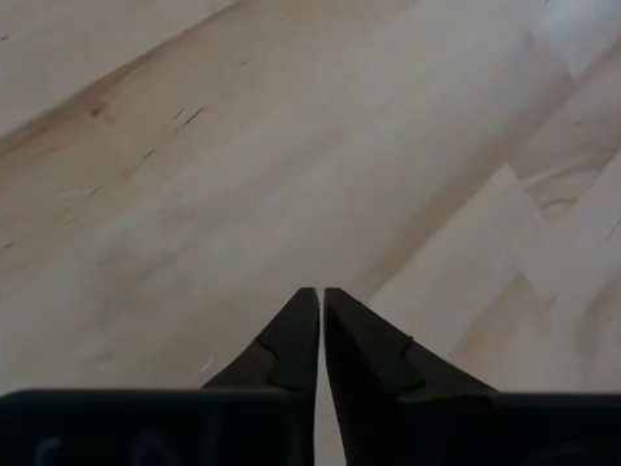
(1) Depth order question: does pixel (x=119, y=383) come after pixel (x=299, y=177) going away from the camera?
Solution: No
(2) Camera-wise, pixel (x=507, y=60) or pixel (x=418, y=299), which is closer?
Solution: Pixel (x=418, y=299)
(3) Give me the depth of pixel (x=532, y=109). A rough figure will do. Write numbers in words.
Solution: Twenty-four centimetres
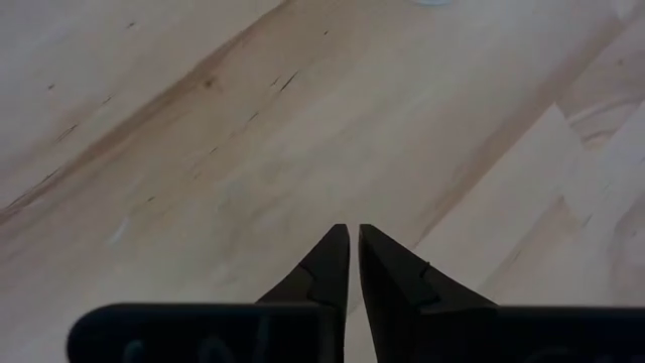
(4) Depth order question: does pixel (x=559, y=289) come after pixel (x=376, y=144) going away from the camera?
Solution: Yes
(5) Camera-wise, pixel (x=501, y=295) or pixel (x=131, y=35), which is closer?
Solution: Pixel (x=131, y=35)
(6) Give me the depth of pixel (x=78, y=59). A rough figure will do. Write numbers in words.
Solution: Fourteen centimetres
